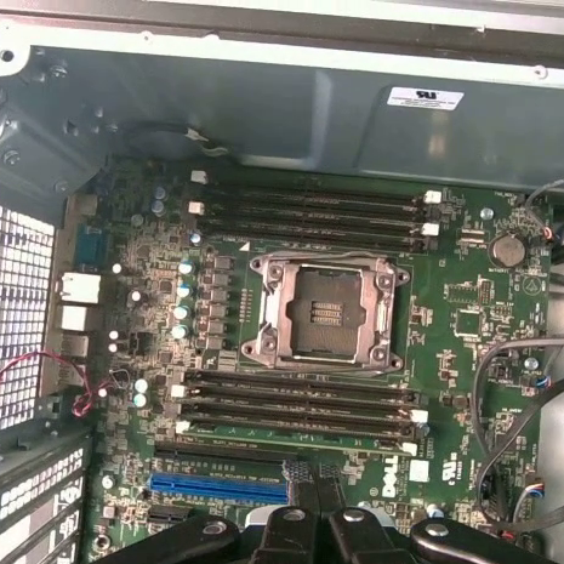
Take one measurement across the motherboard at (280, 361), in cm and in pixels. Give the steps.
Real size: about 24.9 cm
Endpoints: (86, 359), (474, 364)
Size in pixels = sqrt((474 - 86)^2 + (364 - 359)^2) = 388 px
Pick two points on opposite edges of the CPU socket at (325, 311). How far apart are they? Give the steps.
Real size: about 7.3 cm
Endpoints: (324, 369), (326, 255)
Size in pixels = sqrt((326 - 324)^2 + (369 - 255)^2) = 114 px
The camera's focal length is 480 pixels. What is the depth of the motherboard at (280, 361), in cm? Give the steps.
Depth = focal length * real size / size in pixels = 480 * 24.9 / 388 = 30.8 cm
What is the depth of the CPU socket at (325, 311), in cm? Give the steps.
Depth = focal length * real size / size in pixels = 480 * 7.3 / 114 = 30.7 cm
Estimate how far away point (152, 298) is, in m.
0.312
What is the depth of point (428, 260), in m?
0.310
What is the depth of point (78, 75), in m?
0.205
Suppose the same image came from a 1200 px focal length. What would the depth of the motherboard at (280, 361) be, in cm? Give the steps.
Depth = focal length * real size / size in pixels = 1200 * 24.9 / 388 = 77.0 cm
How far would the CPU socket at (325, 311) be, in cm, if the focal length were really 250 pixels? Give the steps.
Depth = focal length * real size / size in pixels = 250 * 7.3 / 114 = 16.0 cm
